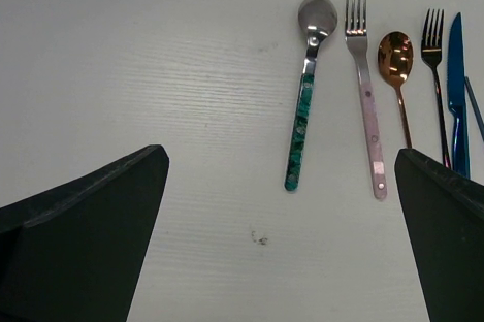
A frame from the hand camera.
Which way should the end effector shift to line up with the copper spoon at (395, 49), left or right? right
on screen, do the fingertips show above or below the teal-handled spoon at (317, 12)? below
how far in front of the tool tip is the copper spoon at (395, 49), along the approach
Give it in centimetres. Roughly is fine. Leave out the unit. 22
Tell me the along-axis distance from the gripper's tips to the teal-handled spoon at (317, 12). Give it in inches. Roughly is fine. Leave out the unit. 10
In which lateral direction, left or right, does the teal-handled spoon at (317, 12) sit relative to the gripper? right
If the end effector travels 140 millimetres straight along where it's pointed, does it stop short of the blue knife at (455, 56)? yes
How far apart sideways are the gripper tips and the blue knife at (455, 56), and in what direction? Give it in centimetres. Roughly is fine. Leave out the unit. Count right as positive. 18
